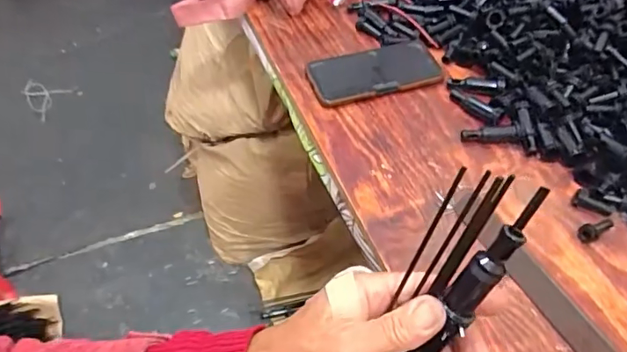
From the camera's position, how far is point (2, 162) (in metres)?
1.659

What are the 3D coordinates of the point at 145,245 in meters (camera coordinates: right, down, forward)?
(-0.462, 0.192, 1.387)

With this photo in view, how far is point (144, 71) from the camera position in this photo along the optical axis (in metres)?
1.850

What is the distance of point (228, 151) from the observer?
3.788 ft

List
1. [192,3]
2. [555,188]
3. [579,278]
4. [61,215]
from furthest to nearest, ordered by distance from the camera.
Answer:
[61,215]
[192,3]
[555,188]
[579,278]

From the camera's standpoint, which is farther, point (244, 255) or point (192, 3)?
point (244, 255)

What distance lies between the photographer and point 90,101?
1.796 m

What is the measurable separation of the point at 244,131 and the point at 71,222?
75.2 cm

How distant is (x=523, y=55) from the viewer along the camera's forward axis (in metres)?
0.618

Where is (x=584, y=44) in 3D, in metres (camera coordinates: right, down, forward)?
(0.321, -0.156, 0.594)

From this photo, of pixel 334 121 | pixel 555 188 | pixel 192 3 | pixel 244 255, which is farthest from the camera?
pixel 244 255

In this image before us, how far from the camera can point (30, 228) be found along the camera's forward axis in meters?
1.475

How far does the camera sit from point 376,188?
53.4 centimetres

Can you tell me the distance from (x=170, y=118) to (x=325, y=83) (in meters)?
0.691

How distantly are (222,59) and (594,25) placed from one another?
2.314 ft

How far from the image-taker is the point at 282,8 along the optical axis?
2.411 feet

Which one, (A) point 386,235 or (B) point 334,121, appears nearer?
(A) point 386,235

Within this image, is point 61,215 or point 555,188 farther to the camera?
point 61,215

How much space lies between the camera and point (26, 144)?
5.531 ft

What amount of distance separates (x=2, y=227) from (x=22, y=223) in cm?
5.2

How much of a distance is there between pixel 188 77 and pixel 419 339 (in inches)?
39.78

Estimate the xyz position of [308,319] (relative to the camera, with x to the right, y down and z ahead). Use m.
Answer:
(-0.003, 0.081, 0.284)

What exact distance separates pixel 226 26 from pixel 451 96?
0.567 meters
